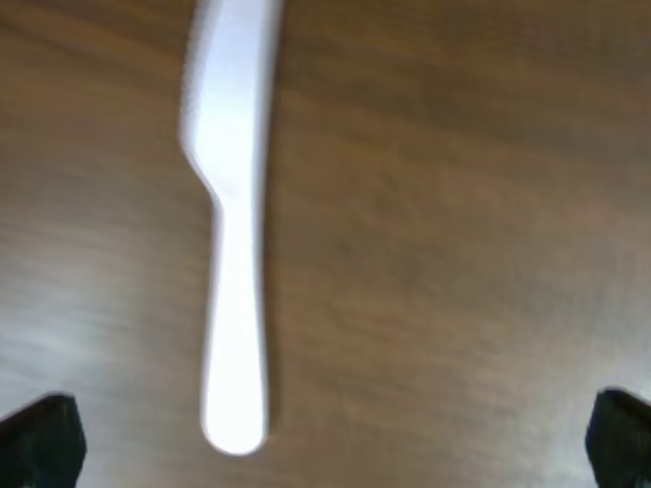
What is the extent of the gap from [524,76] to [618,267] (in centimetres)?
6.8

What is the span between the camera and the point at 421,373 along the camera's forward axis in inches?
7.36

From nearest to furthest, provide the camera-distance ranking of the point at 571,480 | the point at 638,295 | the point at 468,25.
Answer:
1. the point at 468,25
2. the point at 638,295
3. the point at 571,480

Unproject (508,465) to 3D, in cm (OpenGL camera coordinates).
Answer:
(6.7, -8.1, -19.6)

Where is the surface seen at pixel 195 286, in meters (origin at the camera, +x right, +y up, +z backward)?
(-0.044, -0.014, -0.185)

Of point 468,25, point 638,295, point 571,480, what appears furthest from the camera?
point 571,480

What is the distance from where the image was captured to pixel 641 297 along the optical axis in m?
0.17

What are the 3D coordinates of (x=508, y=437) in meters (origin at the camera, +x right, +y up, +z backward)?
(0.066, -0.070, -0.192)

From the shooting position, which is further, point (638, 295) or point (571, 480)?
point (571, 480)

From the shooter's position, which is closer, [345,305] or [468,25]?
[468,25]

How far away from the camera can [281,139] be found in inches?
6.48

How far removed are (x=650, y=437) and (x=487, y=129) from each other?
0.10 meters

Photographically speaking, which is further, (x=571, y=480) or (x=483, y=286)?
(x=571, y=480)

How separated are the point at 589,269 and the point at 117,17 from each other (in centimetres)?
16.4

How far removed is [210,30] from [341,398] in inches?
5.12

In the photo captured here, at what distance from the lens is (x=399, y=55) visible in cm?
15.2

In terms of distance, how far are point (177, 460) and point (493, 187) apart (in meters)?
0.16

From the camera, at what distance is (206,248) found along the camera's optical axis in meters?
0.18

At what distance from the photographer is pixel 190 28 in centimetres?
15.6

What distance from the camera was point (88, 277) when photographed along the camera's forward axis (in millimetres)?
189

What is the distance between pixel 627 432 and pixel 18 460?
0.301 ft

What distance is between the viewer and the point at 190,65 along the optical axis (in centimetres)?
16.0

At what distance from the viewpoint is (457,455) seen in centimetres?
19.7
